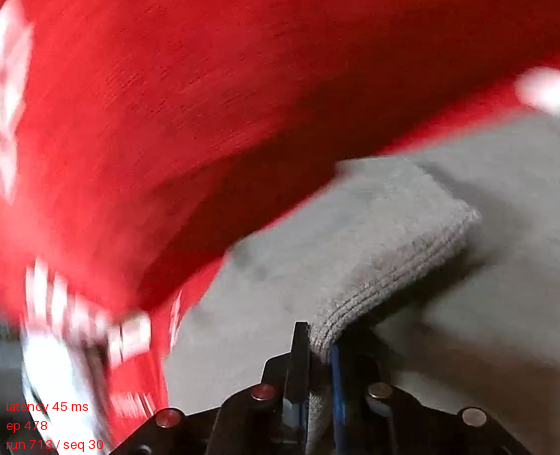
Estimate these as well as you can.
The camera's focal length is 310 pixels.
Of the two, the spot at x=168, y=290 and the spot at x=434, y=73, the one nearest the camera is the spot at x=434, y=73.
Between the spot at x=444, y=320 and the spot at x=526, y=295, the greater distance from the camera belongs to the spot at x=444, y=320.
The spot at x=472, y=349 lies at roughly ten centimetres from the camera.
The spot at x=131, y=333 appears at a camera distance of fifty-six centimetres.
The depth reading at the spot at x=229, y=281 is twenty-seven centimetres.
